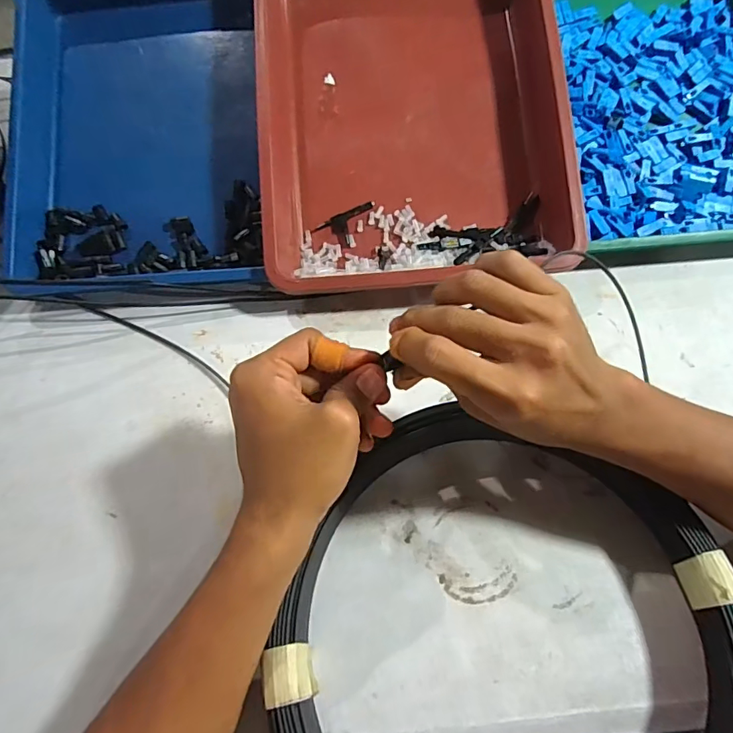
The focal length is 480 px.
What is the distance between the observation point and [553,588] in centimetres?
30.8

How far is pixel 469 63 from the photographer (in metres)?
0.447

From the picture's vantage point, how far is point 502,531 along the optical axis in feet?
1.079

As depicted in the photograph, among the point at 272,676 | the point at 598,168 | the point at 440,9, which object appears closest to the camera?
the point at 272,676

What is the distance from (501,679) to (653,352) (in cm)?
26.9

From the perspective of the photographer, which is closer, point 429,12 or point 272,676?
point 272,676

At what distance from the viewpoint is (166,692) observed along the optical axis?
0.236 meters

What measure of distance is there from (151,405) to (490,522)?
271 mm

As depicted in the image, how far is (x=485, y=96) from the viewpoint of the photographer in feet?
1.456

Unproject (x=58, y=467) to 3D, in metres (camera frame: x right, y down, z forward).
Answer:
(-0.225, 0.072, 0.369)

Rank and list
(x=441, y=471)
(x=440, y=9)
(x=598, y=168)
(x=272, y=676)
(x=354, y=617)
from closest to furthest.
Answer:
(x=272, y=676) → (x=354, y=617) → (x=441, y=471) → (x=598, y=168) → (x=440, y=9)

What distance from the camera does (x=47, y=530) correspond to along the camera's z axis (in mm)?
349

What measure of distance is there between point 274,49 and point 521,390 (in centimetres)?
42.6

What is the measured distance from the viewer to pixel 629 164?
429mm

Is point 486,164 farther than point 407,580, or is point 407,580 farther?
point 486,164

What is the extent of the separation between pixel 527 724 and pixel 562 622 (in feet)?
0.186

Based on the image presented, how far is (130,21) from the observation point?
19.08 inches

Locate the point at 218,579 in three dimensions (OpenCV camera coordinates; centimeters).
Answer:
(-7.1, 10.1, 24.2)

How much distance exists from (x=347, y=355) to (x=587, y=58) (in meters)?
0.407

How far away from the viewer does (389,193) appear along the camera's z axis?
44.1cm

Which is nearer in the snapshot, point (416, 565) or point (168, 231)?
point (416, 565)

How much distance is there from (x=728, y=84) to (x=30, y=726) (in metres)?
0.729

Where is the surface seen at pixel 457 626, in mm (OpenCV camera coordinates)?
(56, 157, 302)
